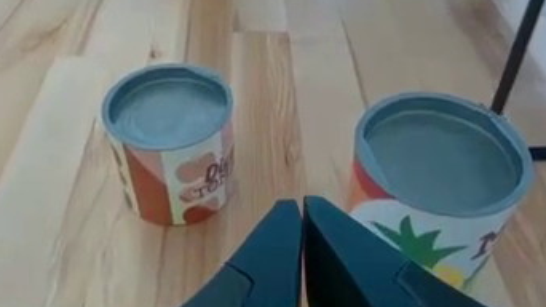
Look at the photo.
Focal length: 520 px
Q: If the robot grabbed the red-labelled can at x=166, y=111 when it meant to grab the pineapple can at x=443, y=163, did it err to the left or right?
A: Left
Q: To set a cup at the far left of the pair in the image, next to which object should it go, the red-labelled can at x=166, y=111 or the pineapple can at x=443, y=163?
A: The red-labelled can
